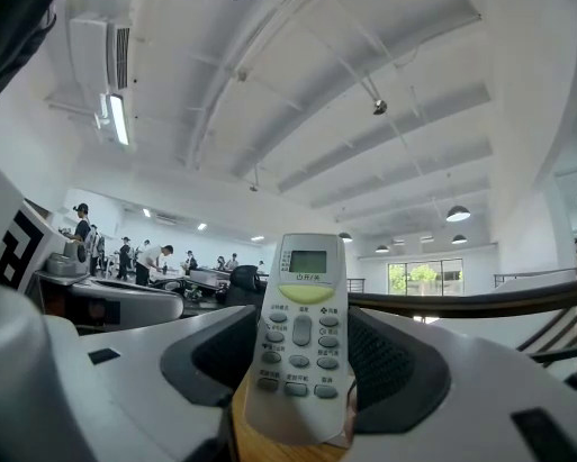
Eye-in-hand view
nearer the camera? the point at (297,215) or the point at (223,216)
Reply in plain English. Answer: Comparing how far the point at (297,215) and the point at (223,216) are from the camera, the nearer is the point at (223,216).
Depth to the point at (185,117), please. Reply in plain English. Answer: The range from the camera to the point at (185,117) is 8.2 ft.
Could you work out the distance between the point at (406,114) and the point at (185,117)? Reply in plain English. Answer: The point at (185,117) lies at a distance from the point at (406,114) of about 13.1 ft.
How far does the point at (249,168) lie from the point of view of this shot? Reply in plain English. Answer: The point at (249,168) has a depth from the camera of 13.0 ft.
In three-dimensional space, how far apart are the point at (223,216) and the point at (219,181)? Reply in plain English. Answer: The distance separating the point at (223,216) and the point at (219,181) is roughly 3.1 ft.
What's the z-distance of the point at (355,192) from the camera? Reply in plain English. Answer: Relative to the camera, the point at (355,192) sits at a depth of 15.7 ft.
quick check: the point at (406,114) or the point at (219,181) closer to cam? Reply in plain English. Answer: The point at (406,114) and the point at (219,181) differ in depth, and the closer of them is the point at (406,114).
